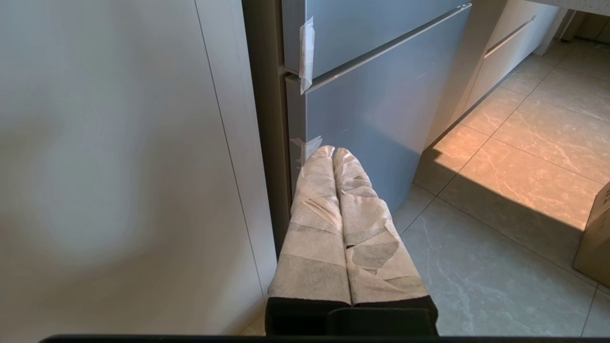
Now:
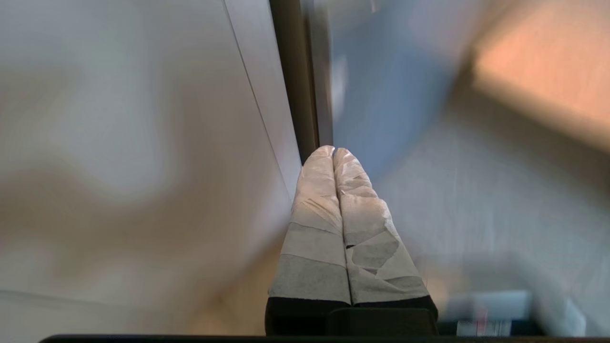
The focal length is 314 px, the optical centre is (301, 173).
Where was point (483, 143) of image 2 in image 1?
[450, 231]
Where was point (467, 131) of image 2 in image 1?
[435, 219]
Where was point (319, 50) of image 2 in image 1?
[295, 123]
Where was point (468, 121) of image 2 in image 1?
[434, 210]
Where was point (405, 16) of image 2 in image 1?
[372, 103]
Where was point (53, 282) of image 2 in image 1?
out of view
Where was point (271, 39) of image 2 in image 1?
[251, 109]
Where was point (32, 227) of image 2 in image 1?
out of view
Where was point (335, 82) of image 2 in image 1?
[310, 153]
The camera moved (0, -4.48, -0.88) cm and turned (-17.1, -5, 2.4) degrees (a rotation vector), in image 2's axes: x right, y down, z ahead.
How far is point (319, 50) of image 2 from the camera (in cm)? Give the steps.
Same point in image 1: (295, 123)
Lens distortion: small
With the camera's turn undone = (295, 123) rotated by (17.1, 5, -2.4) degrees = (319, 18)
Disparity in y = 18 − 50 = -32 px
Pixels from centre = 18 − 173 = -155 px
Depth = (focal length × move down − pixels from centre × move ahead) ÷ disparity = (314 × (-4.48) − (-155) × (-0.88)) ÷ (-32) = (-1406.72 − 136.4) ÷ (-32) = -1543.12 ÷ (-32) = 48.2 cm
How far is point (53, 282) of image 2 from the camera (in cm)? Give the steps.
Same point in image 1: out of view, so can't triangulate
Depth by eye ≈ 45.3 cm
